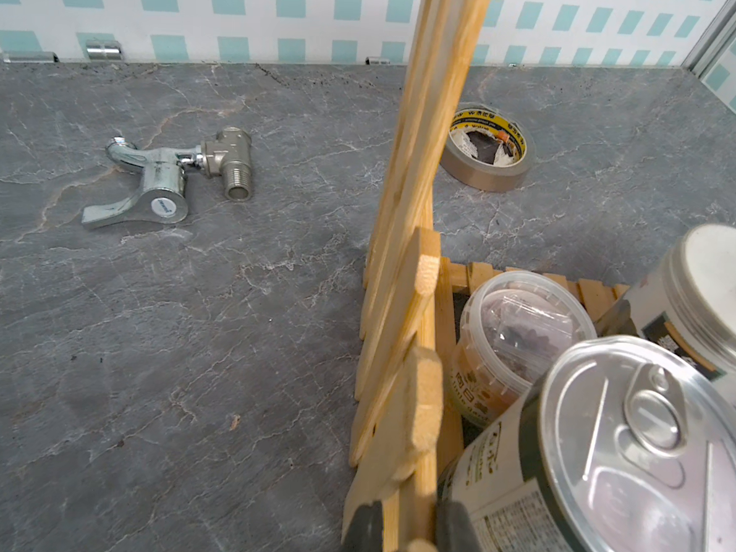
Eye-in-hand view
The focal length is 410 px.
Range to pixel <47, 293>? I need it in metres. approximately 0.268 m
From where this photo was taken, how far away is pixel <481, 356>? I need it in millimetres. approximately 189 mm
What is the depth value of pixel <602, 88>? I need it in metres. approximately 0.541 m
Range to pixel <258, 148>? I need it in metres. approximately 0.368 m
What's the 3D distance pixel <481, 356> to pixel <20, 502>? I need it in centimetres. approximately 22.7 cm
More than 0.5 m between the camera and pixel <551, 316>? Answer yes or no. no
